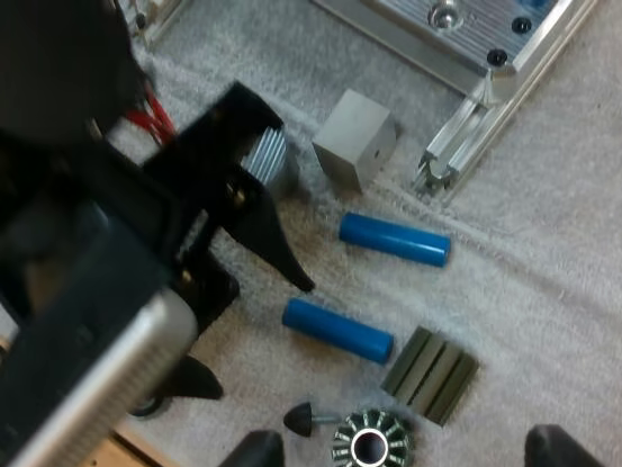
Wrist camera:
Operator: Answer up or down. In the frame, which way is the blue cylinder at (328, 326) from the block at (355, 141)?
Robot: down
Operator: In the robot's view, is the blue cylinder wider than 4 centimetres? (Y/N)
Robot: N
